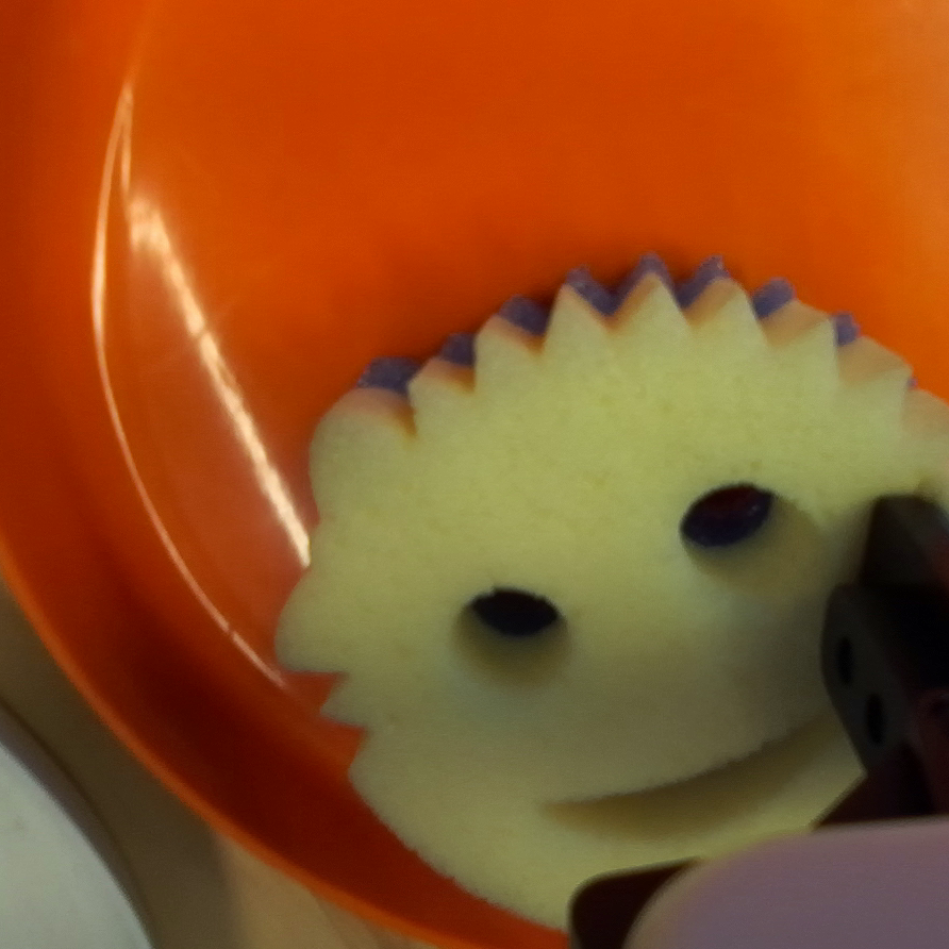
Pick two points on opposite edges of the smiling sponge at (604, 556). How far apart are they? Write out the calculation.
Actual span ≈ 10.0 cm
Opposite edges: (465, 885), (724, 273)
Span in pixels = √((724 − 465)² + (885 − 273)²) = 665 px
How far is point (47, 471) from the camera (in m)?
0.19
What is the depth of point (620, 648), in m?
0.16
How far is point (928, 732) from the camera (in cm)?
11.0
